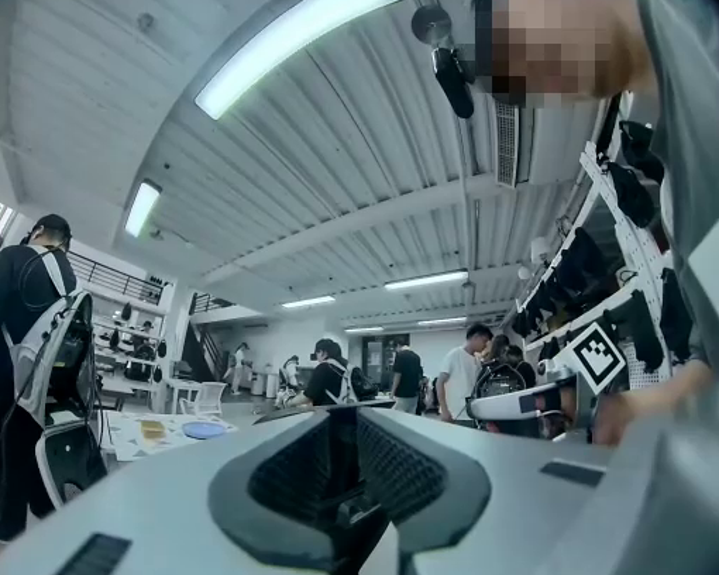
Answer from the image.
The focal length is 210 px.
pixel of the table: [161, 433]
